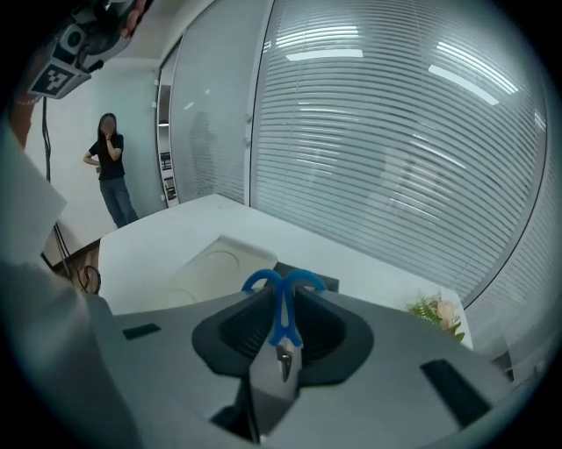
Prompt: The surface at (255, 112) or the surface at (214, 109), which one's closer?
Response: The surface at (255, 112)

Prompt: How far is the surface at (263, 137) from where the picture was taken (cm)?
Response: 47.1 centimetres

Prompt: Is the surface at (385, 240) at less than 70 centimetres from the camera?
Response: Yep

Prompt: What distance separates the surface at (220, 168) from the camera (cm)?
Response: 65.7 centimetres

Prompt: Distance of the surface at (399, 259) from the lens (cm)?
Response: 35.9 centimetres

